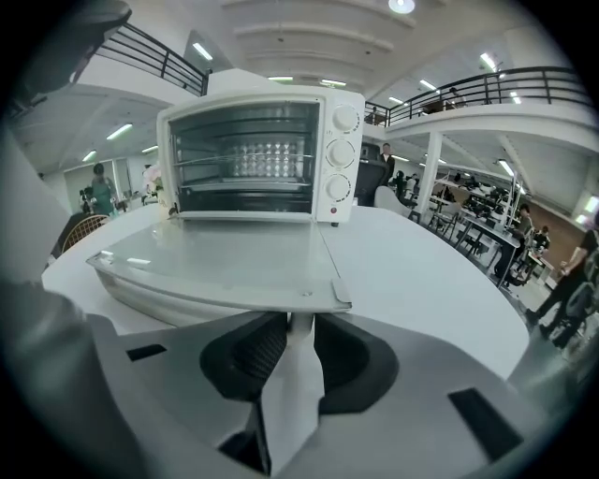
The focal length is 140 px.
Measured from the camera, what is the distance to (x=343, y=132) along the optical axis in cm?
20.9

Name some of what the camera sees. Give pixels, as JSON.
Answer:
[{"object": "white toaster oven", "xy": [262, 150]}]

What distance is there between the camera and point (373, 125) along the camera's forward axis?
3.51 m

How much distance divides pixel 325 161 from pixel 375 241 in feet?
0.65

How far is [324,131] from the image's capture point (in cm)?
21.1

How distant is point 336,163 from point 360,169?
1125 mm

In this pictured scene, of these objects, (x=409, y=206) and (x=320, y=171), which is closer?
(x=320, y=171)

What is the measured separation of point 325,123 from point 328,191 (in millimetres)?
126

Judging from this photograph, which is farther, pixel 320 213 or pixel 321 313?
pixel 320 213

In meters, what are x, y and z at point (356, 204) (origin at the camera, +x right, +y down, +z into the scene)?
(0.560, -0.345, 1.339)

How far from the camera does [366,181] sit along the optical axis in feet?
3.96

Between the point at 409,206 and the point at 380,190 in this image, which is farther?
the point at 409,206

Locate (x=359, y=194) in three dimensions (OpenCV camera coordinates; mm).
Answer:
(584, -438, 1290)

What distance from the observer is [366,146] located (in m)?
1.00

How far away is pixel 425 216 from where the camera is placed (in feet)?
9.17

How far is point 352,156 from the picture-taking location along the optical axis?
231mm

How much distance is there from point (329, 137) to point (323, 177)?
0.07 metres

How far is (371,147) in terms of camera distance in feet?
3.31
